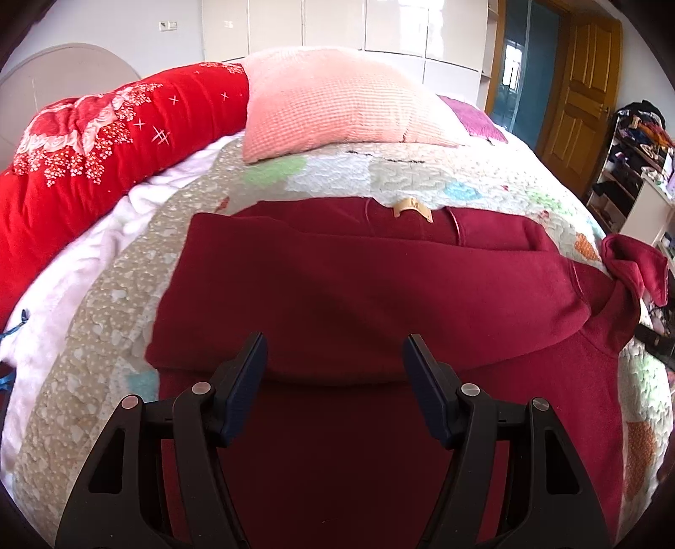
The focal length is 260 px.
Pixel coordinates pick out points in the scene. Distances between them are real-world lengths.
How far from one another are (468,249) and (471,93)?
196.5cm

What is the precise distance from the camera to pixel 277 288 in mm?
167

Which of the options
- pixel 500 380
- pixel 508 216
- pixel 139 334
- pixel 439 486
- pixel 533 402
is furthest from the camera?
pixel 508 216

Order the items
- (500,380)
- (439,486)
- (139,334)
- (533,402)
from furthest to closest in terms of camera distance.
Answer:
(139,334) > (500,380) > (439,486) > (533,402)

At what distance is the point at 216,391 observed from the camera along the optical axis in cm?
7.5

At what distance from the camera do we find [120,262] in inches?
8.21

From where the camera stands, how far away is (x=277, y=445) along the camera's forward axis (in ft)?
0.364

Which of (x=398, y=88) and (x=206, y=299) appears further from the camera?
(x=398, y=88)

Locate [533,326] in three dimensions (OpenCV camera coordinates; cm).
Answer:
(15.6, 3.9, 15.6)

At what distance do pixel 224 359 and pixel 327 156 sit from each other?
12.28 inches

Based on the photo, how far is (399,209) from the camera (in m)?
0.250

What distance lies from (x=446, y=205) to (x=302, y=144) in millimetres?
226

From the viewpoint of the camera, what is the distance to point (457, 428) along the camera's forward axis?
6.1 cm

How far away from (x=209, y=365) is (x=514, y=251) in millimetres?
263

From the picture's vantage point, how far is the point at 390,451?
11.0cm

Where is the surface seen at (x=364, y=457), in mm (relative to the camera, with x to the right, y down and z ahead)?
(15, 92, 108)

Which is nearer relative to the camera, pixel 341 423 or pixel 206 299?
pixel 341 423

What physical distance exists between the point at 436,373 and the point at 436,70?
202.1 centimetres

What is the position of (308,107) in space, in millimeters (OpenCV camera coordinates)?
(-37, -246, 317)

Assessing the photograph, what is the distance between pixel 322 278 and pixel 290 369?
0.068 meters

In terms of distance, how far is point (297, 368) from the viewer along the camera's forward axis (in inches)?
5.37

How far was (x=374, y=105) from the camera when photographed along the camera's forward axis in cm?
34.1
